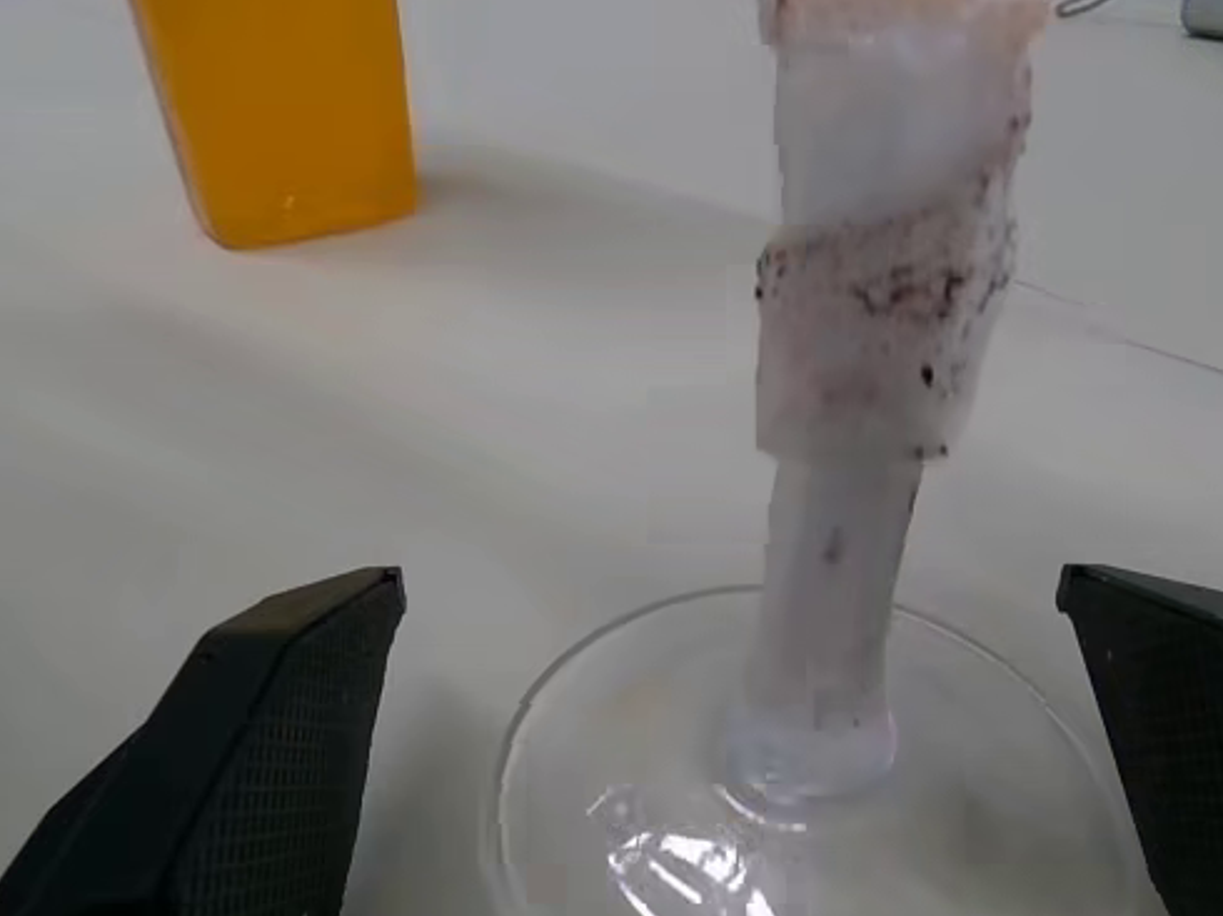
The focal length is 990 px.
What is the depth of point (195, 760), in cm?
6.2
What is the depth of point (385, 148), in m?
0.245
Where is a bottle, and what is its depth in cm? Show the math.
Position in the image: (328, 168)
Endpoints: (157, 79), (399, 46)
Apparent size = √((399 − 157)² + (79 − 46)²) = 244 px
True size ≈ 5.5 cm
Distance from the camera = focal length × true size ÷ apparent size = 990 × 5.5 ÷ 244 = 22.3 cm
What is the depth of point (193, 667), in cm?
7.0
